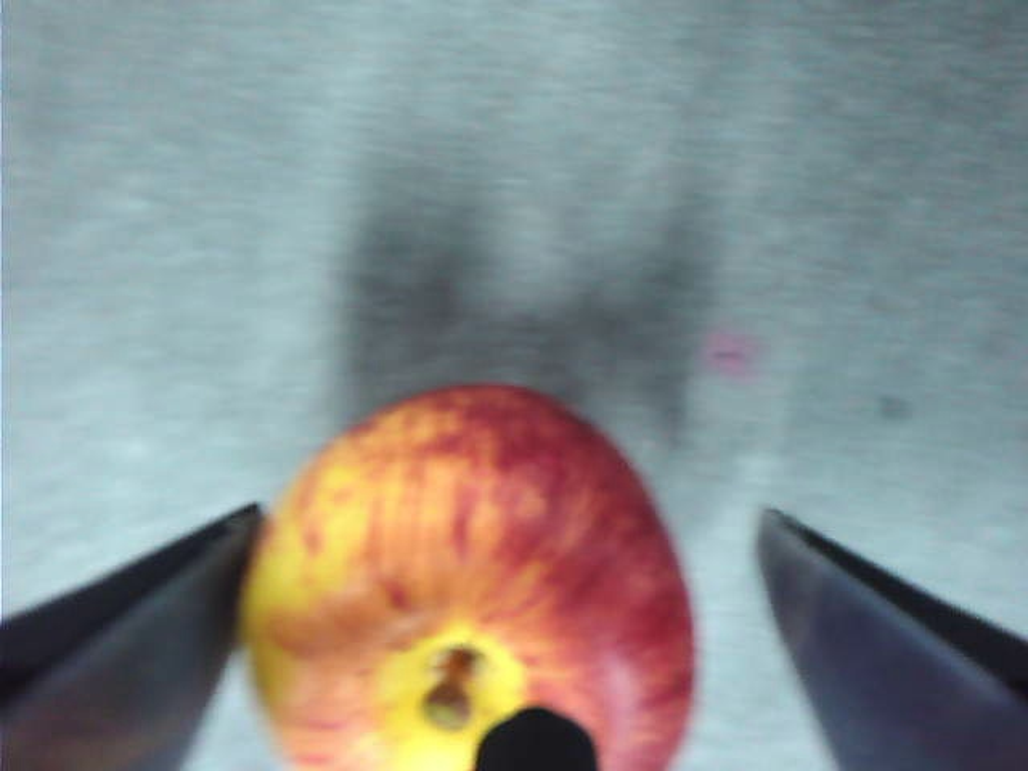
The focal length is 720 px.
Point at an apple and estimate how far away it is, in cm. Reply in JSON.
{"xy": [466, 566], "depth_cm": 9.5}
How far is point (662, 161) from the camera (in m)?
0.151
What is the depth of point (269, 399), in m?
0.157
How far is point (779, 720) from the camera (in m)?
0.169
